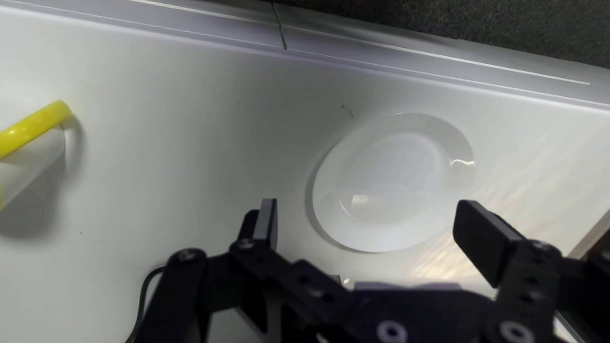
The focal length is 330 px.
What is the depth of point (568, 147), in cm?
38.7
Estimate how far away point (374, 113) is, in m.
0.340
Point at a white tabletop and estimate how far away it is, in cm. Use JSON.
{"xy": [191, 119], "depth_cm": 32.5}
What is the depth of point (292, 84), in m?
0.316
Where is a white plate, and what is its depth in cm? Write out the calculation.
Pixel: (395, 186)
Edge pixels: (318, 223), (470, 144)
Apparent size = √((470 - 318)² + (223 - 144)²) = 171 px
True size ≈ 19.6 cm
Depth = focal length · true size / apparent size = 330 · 19.6 / 171 = 37.8 cm
